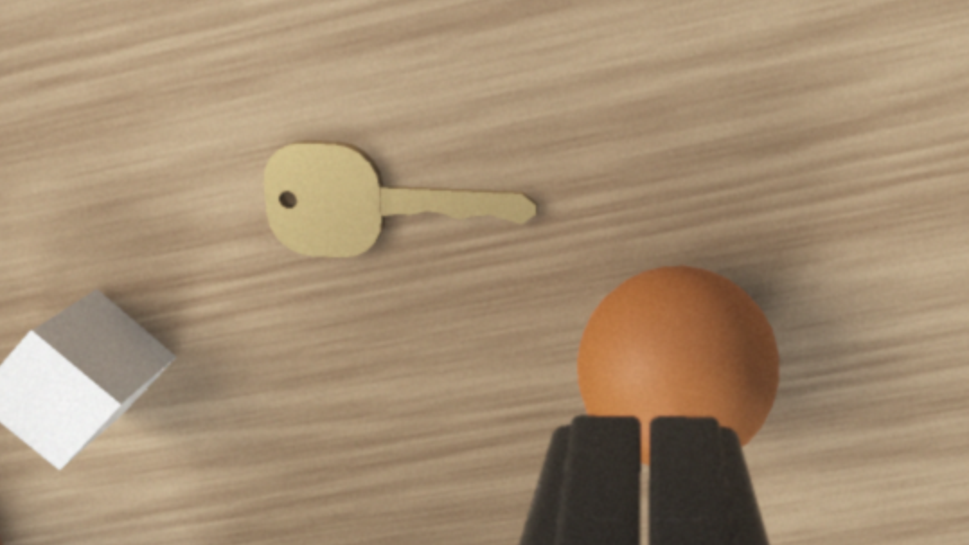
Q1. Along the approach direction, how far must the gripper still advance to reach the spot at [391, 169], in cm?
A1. approximately 11 centimetres

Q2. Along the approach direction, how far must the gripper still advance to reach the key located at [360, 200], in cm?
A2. approximately 11 centimetres

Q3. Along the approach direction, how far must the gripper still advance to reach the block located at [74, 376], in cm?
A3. approximately 9 centimetres

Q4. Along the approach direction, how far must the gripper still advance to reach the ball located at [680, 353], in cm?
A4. approximately 7 centimetres

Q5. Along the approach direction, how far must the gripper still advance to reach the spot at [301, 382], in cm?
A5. approximately 11 centimetres

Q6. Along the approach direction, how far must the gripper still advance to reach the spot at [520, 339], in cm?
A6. approximately 11 centimetres

